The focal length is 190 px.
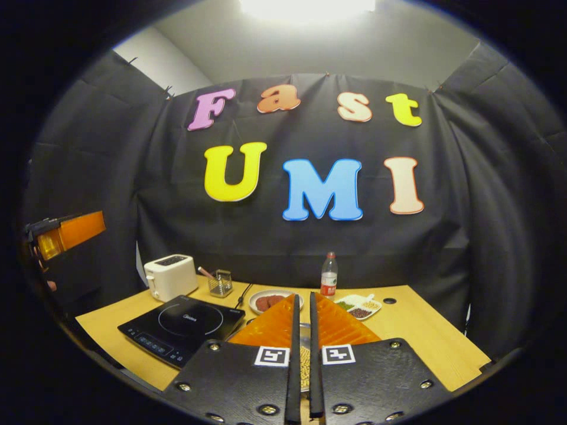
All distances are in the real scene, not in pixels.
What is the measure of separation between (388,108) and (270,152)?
702 millimetres

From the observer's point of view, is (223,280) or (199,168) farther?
(199,168)

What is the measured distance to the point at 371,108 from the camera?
777mm

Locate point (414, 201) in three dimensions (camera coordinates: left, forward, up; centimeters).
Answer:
(-58.2, 69.5, 6.0)

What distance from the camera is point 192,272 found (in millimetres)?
681

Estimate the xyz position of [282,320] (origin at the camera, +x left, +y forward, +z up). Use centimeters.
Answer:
(0.2, 9.9, -7.5)

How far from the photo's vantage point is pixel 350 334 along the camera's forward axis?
0.076 metres

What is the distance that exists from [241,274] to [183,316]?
0.437 m

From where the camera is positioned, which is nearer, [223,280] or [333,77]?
[223,280]

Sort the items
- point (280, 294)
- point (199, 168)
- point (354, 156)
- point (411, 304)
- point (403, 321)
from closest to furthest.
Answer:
point (403, 321)
point (411, 304)
point (280, 294)
point (354, 156)
point (199, 168)

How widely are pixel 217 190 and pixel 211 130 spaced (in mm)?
400

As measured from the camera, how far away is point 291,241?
812mm

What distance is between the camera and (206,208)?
85.3cm

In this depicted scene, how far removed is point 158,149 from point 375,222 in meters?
1.169

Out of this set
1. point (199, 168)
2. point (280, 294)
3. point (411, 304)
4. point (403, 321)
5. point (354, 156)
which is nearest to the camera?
point (403, 321)

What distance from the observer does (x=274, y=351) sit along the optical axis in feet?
0.203

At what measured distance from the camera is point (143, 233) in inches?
30.79

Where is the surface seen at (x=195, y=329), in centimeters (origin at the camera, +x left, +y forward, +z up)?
(23.8, 36.2, -33.7)

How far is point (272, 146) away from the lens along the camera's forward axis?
0.847 meters

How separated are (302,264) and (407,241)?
487 mm

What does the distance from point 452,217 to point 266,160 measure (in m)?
0.924

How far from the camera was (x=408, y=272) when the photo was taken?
2.221ft

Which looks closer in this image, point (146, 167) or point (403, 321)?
point (403, 321)
